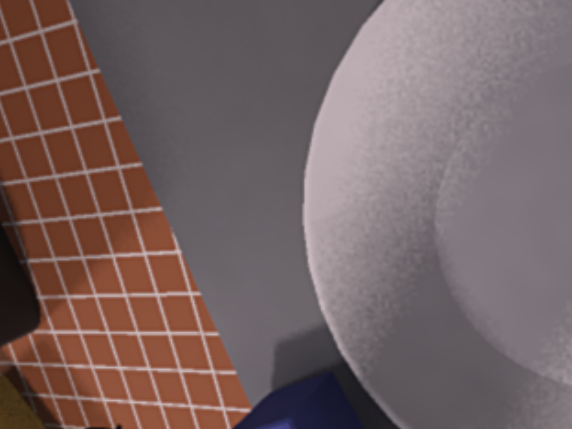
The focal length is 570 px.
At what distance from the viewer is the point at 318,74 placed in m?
0.224

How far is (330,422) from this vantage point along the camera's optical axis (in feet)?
0.793

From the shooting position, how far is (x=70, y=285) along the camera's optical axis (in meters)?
0.334

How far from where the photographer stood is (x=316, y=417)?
9.32 inches

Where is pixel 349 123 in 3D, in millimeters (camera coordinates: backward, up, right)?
(-200, 31, 23)

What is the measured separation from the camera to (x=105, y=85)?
28.1cm

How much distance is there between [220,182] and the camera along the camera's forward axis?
26.2 centimetres

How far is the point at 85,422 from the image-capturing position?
0.365 meters

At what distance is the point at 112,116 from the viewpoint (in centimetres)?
28.4

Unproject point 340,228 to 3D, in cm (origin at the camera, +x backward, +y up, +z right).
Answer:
(-21.4, -0.5, 2.1)

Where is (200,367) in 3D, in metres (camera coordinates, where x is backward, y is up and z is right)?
(-0.302, -0.079, -0.042)

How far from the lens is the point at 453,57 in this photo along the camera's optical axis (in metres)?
0.184
